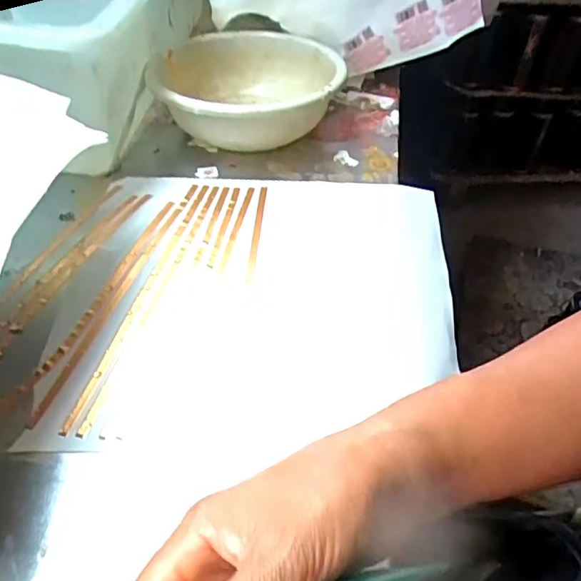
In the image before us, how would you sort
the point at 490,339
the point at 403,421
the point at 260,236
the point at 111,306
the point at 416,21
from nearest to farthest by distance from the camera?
1. the point at 403,421
2. the point at 111,306
3. the point at 260,236
4. the point at 416,21
5. the point at 490,339

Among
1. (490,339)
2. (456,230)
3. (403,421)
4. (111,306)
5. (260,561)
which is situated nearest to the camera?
(260,561)

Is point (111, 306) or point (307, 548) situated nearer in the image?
point (307, 548)

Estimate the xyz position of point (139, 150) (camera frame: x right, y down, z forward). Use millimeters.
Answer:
(-150, -139, 558)

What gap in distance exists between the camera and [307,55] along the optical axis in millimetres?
600

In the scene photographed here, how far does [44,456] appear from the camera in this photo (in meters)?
0.34

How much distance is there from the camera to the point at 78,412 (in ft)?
1.16

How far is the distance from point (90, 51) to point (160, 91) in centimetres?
9.6

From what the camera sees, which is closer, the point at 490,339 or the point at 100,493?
the point at 100,493

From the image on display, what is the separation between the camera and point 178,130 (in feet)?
1.84

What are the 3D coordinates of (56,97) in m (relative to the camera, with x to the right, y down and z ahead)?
(-0.169, -0.139, 0.406)

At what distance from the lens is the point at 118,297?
414 millimetres

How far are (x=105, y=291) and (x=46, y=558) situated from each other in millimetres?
186

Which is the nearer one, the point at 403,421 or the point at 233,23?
the point at 403,421

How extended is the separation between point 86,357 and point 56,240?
0.12 metres

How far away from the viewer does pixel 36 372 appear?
1.231 feet

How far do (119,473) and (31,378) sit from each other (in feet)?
0.31

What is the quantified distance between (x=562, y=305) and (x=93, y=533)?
0.97 m

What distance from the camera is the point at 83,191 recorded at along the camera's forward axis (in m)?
0.50

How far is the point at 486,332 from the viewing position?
988mm

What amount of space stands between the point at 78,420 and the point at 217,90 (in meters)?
0.40

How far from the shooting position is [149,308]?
410 millimetres

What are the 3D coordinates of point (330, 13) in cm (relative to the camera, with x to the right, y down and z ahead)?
(4.4, -30.8, 62.5)
